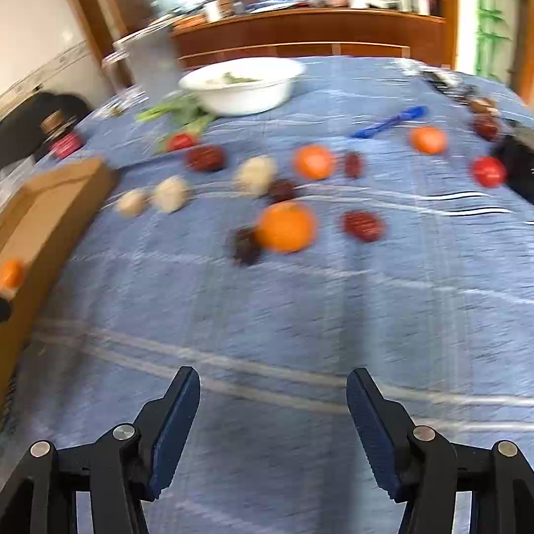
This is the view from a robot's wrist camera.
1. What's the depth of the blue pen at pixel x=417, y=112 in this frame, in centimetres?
About 28.3 centimetres.
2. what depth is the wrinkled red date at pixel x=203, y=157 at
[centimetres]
About 26.2 centimetres.
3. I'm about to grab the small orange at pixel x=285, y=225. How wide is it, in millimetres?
About 41 millimetres.
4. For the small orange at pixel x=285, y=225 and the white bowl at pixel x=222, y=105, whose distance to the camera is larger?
The white bowl.
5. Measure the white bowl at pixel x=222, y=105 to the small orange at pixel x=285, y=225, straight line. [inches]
About 9.1 inches.
